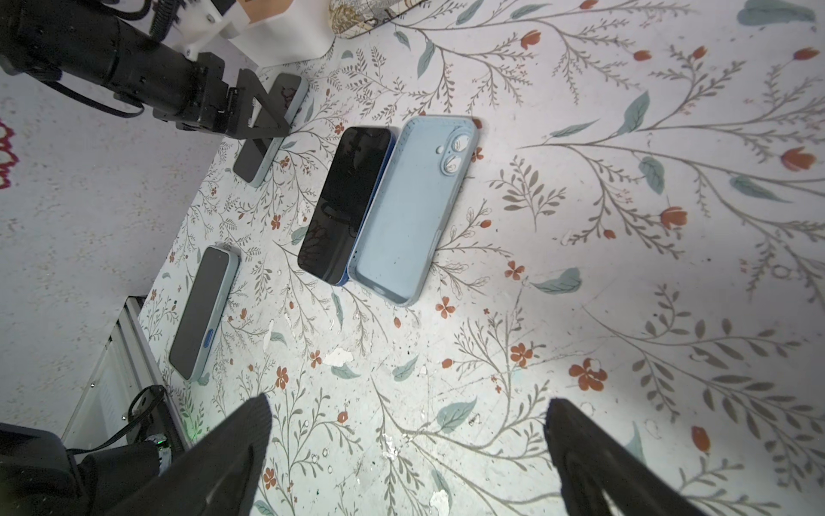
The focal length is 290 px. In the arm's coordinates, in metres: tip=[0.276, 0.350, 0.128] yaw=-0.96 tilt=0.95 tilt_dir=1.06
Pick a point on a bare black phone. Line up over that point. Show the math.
Bare black phone: at (344, 205)
Where the gripper would land: (496, 390)
Offset right in the picture ~ -0.126 m
Offset up in the picture ~ 0.150 m
Picture right, in the arm's axes = (cos(yaw), sin(yaw)) = (cos(-0.96), sin(-0.96)) = (0.574, -0.819)
Picture up, in the arm's axes = (-sin(yaw), cos(yaw)) = (0.819, 0.574)
Move = offset right * picture right + offset up * picture up = -0.126 * (0.574, -0.819) + 0.150 * (0.819, 0.574) = (0.051, 0.189) m
Target = tip + move = (0.276, 0.350) + (0.051, 0.189) = (0.327, 0.539) m
Length of the move = sqrt(0.051**2 + 0.189**2) = 0.196 m
Lined up already (within 0.02 m)? 0.196 >= 0.02, so no
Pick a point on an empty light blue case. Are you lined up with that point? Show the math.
Empty light blue case: at (410, 210)
Where the gripper would land: (496, 390)
Offset right in the picture ~ -0.056 m
Offset up in the picture ~ 0.131 m
Picture right, in the arm's axes = (cos(yaw), sin(yaw)) = (cos(-0.96), sin(-0.96)) = (0.574, -0.819)
Picture up, in the arm's axes = (-sin(yaw), cos(yaw)) = (0.819, 0.574)
Move = offset right * picture right + offset up * picture up = -0.056 * (0.574, -0.819) + 0.131 * (0.819, 0.574) = (0.075, 0.121) m
Target = tip + move = (0.276, 0.350) + (0.075, 0.121) = (0.351, 0.471) m
Length of the move = sqrt(0.075**2 + 0.121**2) = 0.142 m
Lined up (within 0.02 m)? 0.142 >= 0.02, so no
